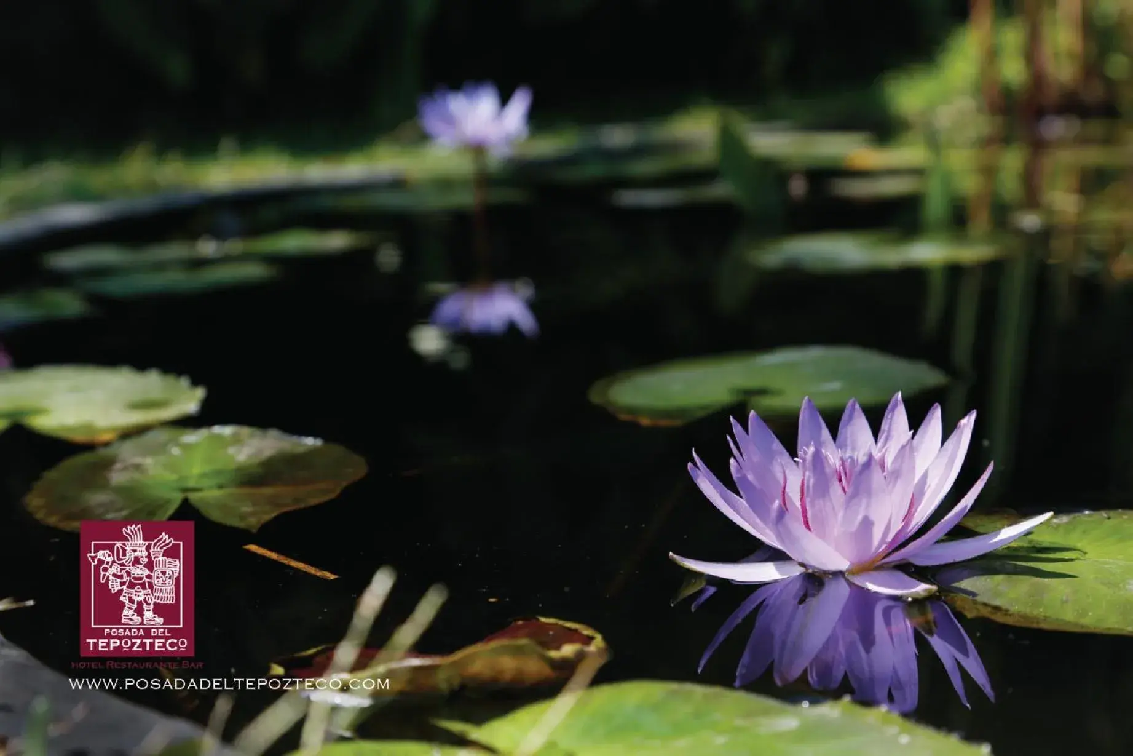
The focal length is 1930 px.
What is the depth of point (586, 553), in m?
0.749
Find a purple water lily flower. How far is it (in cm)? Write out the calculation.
Location: (850, 501)
Endpoints: (697, 484), (1050, 515)
Span in the image = sqrt((1050 - 697)**2 + (515 - 484)**2) = 354 px
Real span ~ 12.7 cm
Distance = focal length * real span / span in the image = 1930 * 12.7 / 354 = 69.2 cm
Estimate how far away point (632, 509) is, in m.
0.800
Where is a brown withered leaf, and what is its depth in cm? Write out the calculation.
Location: (473, 662)
Endpoints: (271, 673), (604, 648)
Span in the image = sqrt((604 - 271)**2 + (673 - 648)**2) = 334 px
Real span ~ 11.1 cm
Distance = focal length * real span / span in the image = 1930 * 11.1 / 334 = 64.1 cm
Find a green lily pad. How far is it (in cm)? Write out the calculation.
Location: (763, 383)
Endpoints: (589, 393), (943, 373)
Span in the image = sqrt((943 - 589)**2 + (393 - 373)**2) = 355 px
Real span ~ 17.7 cm
Distance = focal length * real span / span in the image = 1930 * 17.7 / 355 = 96.2 cm
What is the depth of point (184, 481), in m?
0.856
